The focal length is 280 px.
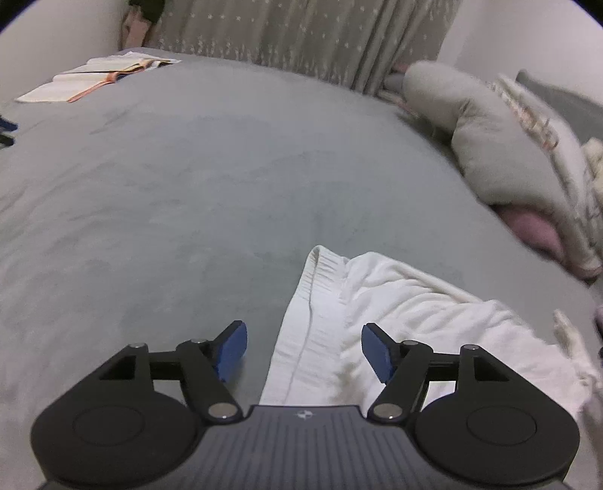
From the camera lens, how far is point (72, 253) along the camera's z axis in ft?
0.58

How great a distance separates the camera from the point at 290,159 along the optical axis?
390 mm

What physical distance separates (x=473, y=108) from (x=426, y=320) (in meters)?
0.71

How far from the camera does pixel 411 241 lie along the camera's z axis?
13.15 inches

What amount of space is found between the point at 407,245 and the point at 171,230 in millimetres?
262

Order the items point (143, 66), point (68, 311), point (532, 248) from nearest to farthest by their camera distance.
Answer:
point (68, 311) < point (532, 248) < point (143, 66)

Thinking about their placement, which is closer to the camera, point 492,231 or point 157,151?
point 157,151

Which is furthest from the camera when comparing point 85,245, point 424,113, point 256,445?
point 424,113

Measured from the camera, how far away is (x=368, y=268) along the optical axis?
0.26 metres

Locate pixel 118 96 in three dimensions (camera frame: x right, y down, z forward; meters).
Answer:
(-0.427, -0.385, 0.456)

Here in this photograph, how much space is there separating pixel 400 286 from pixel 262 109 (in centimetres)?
49.0

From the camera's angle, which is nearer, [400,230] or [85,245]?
[85,245]

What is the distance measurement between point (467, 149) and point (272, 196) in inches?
24.50

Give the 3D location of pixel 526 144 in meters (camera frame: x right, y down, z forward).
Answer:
(0.567, -0.301, 0.496)

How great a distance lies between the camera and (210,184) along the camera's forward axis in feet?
0.96

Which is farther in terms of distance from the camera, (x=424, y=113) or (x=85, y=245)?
(x=424, y=113)

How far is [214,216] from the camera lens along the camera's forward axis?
25.8 cm

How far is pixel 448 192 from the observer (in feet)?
1.72

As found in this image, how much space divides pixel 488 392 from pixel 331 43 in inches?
93.38

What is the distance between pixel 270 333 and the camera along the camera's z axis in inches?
7.54

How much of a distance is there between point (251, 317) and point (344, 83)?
231.2 cm

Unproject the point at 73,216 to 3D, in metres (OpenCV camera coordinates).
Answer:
(-0.224, -0.046, 0.202)

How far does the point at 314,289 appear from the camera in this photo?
0.22m
